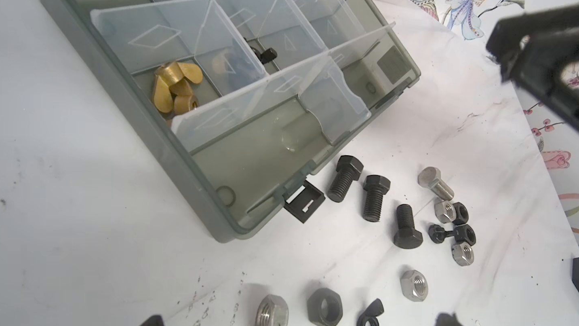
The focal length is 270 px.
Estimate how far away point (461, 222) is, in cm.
33.8
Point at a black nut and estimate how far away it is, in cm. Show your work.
Location: (325, 303)
Edge pixels: (307, 308), (342, 308)
Apparent span = 342 - 307 = 35 px
True span: about 2.7 cm
Distance from the camera = focal length * true span / apparent span = 270 * 2.7 / 35 = 20.8 cm
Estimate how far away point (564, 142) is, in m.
0.667
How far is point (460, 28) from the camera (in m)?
0.663
